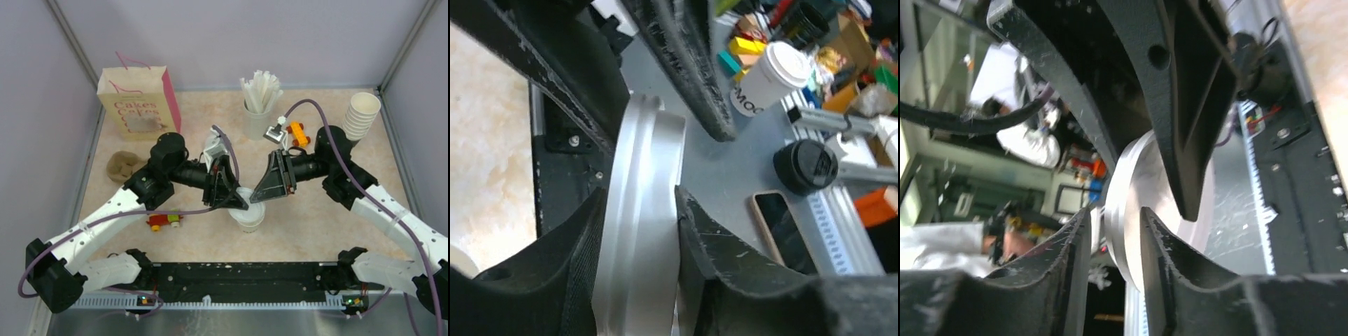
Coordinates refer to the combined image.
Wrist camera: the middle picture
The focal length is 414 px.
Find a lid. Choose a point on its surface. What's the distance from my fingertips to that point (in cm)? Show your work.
Where the fingertips would meet: at (638, 195), depth ≈ 14.9 cm
Lid: at (640, 227), depth ≈ 10.9 cm
Forward = object depth - fingertip depth = 10.9 - 14.9 = -4.0 cm
Right of the fingertips ≈ 0.0 cm
Down from the fingertips ≈ 0.3 cm
Distance = √(forward² + right² + down²) = √((-4.0)² + 0.0² + 0.3²) = 4.0 cm
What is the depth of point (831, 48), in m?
2.99
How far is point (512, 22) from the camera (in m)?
0.12
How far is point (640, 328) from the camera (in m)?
0.11
